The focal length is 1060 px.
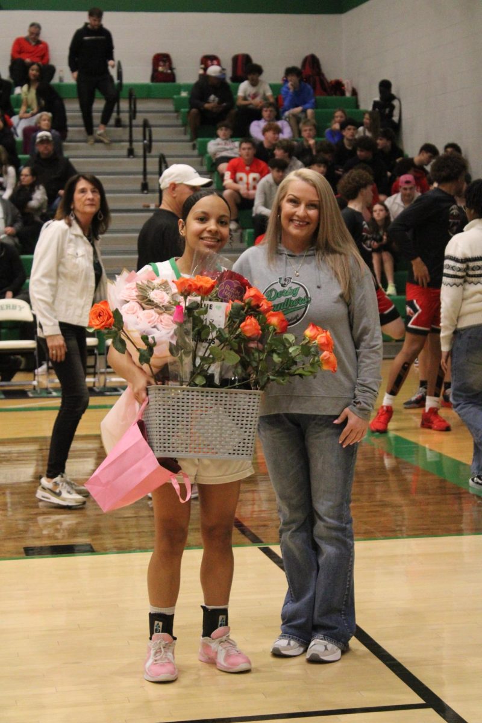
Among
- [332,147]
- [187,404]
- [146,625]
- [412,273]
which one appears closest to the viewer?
[187,404]

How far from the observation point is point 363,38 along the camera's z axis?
53.0 ft

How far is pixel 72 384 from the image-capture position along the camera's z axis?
17.1 feet

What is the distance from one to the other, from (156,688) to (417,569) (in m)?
1.51

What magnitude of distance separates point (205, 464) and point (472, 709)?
1008 millimetres

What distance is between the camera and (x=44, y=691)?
3.08 meters

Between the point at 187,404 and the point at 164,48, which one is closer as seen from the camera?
the point at 187,404

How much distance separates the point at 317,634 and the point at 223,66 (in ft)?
46.2

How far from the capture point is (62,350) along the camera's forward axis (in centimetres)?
509

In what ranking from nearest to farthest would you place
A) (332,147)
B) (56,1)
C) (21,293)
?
(21,293)
(332,147)
(56,1)

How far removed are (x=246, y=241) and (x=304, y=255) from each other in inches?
362

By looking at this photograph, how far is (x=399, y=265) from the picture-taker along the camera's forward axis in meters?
12.6

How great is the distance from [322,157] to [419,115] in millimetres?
2899

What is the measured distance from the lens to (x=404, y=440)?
6.92m

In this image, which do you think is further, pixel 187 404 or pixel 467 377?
pixel 467 377

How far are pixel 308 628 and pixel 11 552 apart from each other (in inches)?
66.0

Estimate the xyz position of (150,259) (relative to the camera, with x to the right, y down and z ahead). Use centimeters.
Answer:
(-44, -49, 513)

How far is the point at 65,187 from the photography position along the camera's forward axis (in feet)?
17.3

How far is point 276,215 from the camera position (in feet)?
10.9

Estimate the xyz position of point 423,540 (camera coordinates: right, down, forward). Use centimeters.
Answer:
(81, 79, 467)

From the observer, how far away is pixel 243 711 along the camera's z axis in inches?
115

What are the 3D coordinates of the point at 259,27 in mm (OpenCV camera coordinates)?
(296, -5215, 16531)
